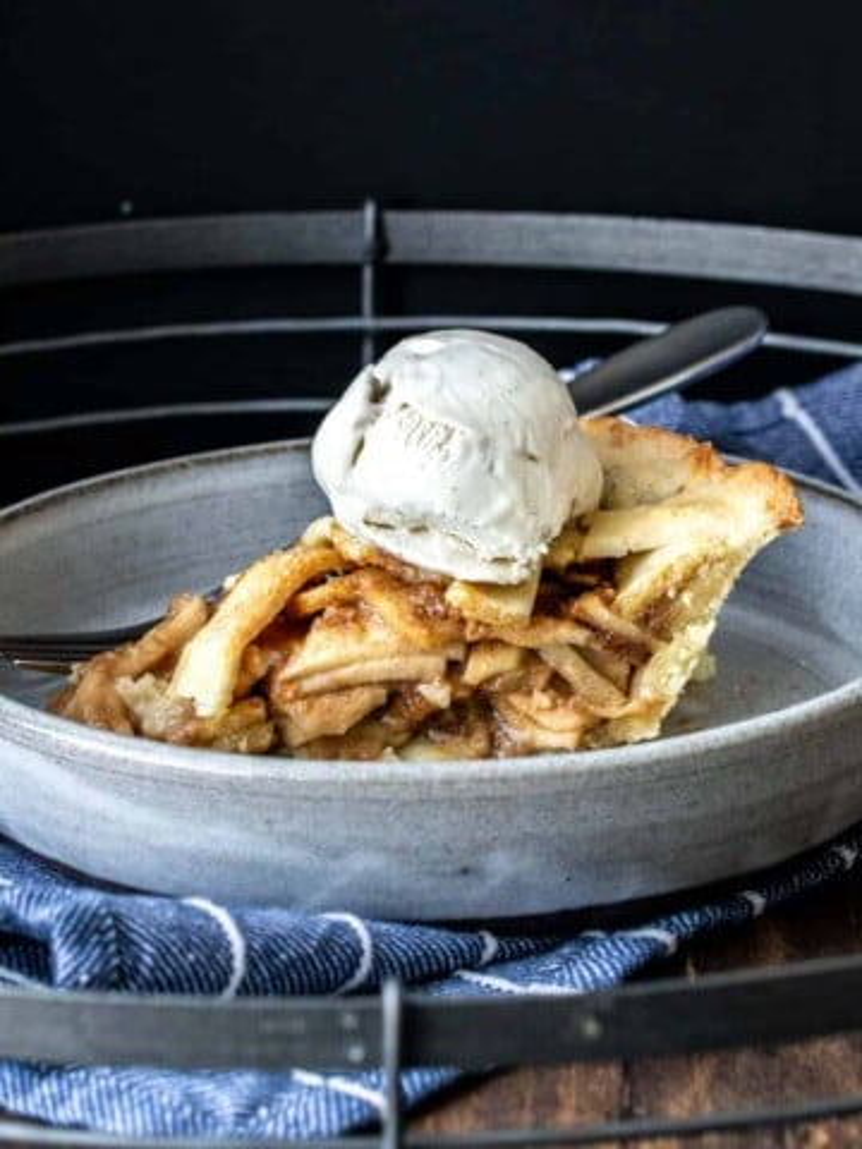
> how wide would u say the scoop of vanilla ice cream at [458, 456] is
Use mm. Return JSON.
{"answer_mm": 51}
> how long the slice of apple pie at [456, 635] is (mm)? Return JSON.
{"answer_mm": 138}
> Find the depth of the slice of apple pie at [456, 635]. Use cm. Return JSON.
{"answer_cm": 58.8}
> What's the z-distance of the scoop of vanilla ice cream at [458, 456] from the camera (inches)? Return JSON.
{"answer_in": 22.9}
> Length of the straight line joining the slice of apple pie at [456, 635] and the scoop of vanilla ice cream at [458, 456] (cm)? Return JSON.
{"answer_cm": 3.2}
